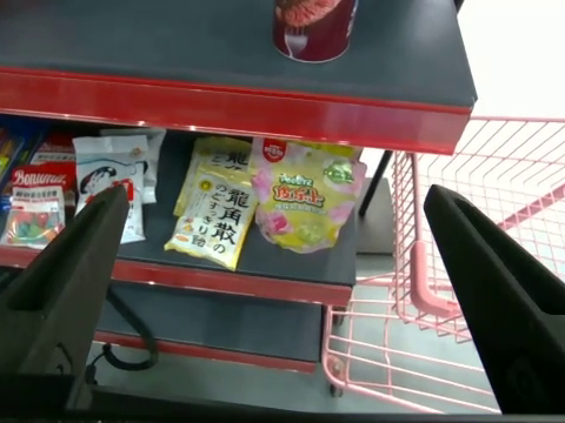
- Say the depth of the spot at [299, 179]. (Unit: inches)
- 23.2 in
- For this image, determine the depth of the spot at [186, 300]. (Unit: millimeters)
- 1038 mm
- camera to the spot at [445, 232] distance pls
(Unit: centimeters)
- 11.7 cm
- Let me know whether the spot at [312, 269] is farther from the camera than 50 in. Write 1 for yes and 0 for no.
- 0
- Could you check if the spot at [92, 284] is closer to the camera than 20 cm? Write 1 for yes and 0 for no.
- 1
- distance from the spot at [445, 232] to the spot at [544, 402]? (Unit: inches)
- 2.0 in
